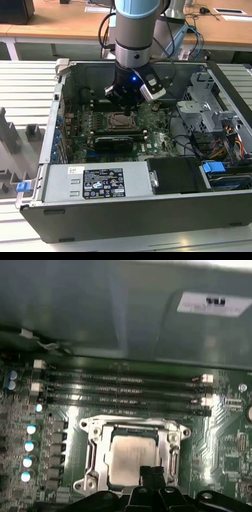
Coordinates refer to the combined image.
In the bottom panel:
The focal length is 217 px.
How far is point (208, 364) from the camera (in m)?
0.201
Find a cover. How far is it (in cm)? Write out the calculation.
Pixel: (94, 437)
Edge pixels: (86, 454), (179, 461)
Size in the image = √((179 − 86)² + (461 − 454)²) = 93 px
Actual size ≈ 8.3 cm
Depth = focal length × actual size ÷ size in the image = 217 × 8.3 ÷ 93 = 19.4 cm
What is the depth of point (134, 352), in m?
0.184
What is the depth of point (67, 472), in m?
0.194
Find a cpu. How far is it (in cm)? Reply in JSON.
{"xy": [130, 454], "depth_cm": 18.9}
